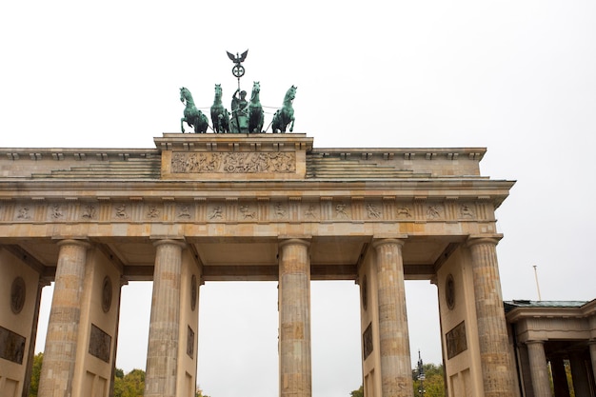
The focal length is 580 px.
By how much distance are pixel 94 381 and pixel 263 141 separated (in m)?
14.2

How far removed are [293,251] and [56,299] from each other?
35.3 feet

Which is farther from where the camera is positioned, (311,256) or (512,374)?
(311,256)

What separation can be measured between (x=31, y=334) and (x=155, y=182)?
11.8 m

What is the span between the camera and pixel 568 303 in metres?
32.0

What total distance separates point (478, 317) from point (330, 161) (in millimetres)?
10186

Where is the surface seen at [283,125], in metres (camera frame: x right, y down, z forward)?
(-0.78, -3.86, 30.72)

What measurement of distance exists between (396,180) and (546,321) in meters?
10.4

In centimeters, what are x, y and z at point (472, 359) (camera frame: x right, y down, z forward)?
(800, 737, 2675)

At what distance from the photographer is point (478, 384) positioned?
2620cm

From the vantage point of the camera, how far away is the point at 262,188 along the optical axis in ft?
89.4

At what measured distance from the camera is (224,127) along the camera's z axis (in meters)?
30.8

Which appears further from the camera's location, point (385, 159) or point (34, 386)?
point (34, 386)

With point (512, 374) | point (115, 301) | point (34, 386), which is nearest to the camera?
point (512, 374)

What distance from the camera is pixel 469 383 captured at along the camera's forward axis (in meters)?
27.1

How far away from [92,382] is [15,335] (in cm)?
502

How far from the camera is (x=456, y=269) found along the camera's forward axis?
2975 cm

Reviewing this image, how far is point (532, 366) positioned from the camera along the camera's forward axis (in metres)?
28.2

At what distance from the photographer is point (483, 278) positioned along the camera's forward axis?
2670 cm

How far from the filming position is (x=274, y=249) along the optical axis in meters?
31.4

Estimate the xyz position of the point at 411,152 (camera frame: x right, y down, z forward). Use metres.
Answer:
(5.80, -2.33, 29.78)

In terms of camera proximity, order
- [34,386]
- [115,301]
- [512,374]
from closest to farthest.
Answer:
[512,374], [115,301], [34,386]
